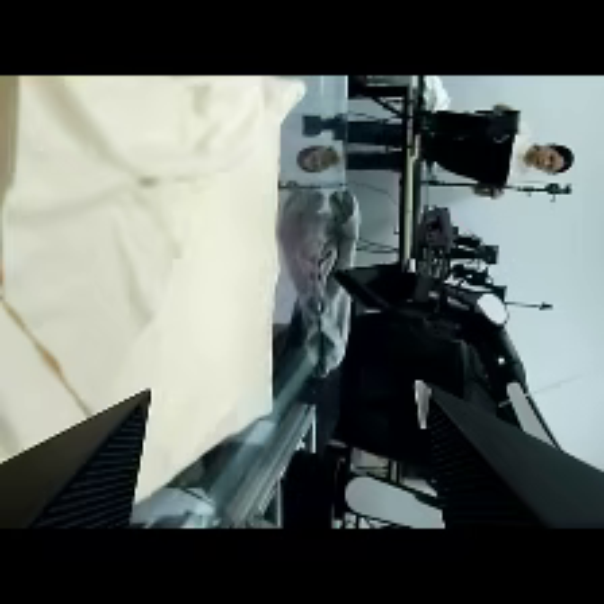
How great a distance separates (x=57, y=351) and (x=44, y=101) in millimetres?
141

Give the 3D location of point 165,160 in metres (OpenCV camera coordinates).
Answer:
(-0.089, -0.117, 0.497)

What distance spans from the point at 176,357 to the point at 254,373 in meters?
0.231

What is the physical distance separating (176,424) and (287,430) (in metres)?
0.445

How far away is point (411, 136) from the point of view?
267.7 centimetres

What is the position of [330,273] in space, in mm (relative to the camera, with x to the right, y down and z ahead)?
(82, -64, 1084)

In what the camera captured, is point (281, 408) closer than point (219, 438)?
No

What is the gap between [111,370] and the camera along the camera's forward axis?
1.451 ft

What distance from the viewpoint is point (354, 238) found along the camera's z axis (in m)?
1.068

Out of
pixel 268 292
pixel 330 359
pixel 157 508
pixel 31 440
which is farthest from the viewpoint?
pixel 330 359

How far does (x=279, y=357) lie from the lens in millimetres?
933

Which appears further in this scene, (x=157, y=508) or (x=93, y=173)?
(x=157, y=508)

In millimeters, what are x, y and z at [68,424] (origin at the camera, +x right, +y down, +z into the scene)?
(-130, 69, 396)

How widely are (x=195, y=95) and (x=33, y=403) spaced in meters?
0.299

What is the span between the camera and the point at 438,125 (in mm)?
2656

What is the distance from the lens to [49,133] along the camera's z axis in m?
0.359

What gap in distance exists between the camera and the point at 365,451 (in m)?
1.896

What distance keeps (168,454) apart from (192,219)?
0.660 ft

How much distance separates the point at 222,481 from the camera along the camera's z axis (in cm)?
70.9

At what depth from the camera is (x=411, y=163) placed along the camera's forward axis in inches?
105.80

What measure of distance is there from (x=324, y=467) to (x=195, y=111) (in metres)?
0.552

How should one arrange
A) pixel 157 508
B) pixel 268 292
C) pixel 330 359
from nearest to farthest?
pixel 157 508, pixel 268 292, pixel 330 359

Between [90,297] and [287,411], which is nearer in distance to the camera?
[90,297]
